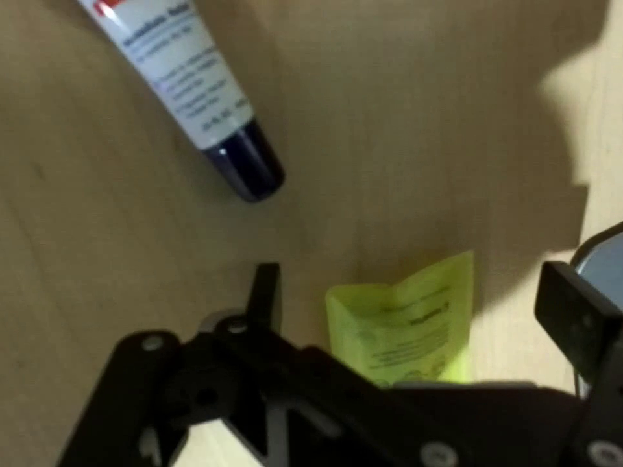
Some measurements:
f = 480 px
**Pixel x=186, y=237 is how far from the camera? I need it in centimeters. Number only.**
15.4

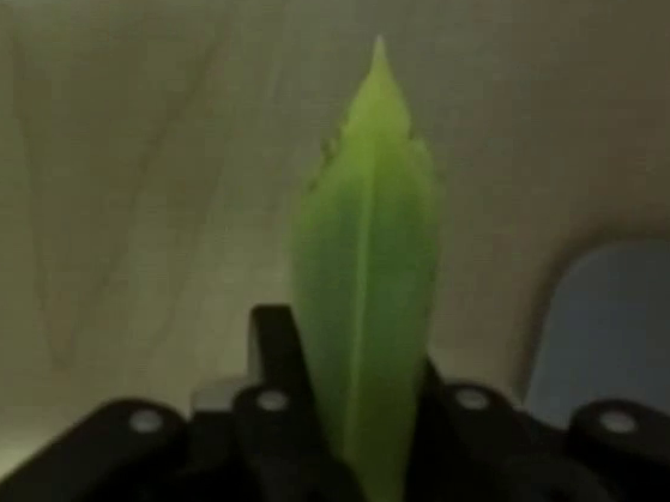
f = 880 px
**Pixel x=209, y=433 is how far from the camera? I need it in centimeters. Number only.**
12.6

